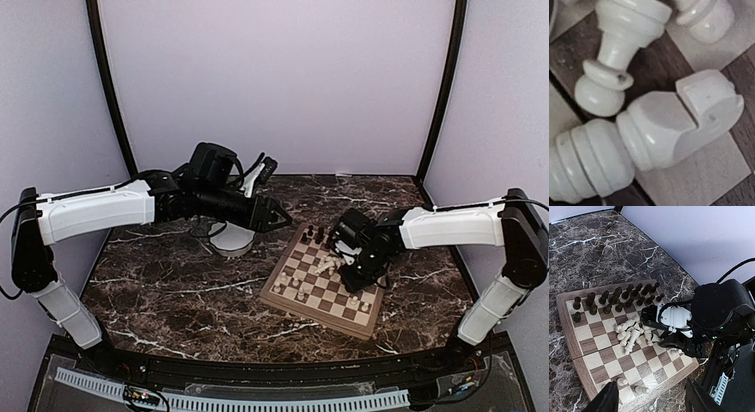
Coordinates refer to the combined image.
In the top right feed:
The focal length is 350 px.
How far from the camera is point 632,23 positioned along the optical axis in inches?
2.60

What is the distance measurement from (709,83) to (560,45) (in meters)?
0.035

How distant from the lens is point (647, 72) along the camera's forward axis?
0.084 m

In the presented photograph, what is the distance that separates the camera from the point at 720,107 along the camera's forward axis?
74mm

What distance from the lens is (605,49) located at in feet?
0.228

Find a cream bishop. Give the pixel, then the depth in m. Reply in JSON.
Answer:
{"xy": [620, 151], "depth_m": 0.071}

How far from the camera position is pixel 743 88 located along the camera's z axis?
0.091 metres

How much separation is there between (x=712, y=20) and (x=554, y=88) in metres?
0.039

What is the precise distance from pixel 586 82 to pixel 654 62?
20mm

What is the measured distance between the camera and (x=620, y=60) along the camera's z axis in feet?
0.230

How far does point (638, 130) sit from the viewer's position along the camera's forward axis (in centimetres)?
7.1

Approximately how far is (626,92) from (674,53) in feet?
0.050

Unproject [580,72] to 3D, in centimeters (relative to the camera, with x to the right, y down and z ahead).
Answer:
(-1.7, -0.7, 8.0)

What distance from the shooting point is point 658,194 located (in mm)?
92

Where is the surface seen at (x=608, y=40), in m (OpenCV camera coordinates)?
(-0.009, -0.012, 0.069)
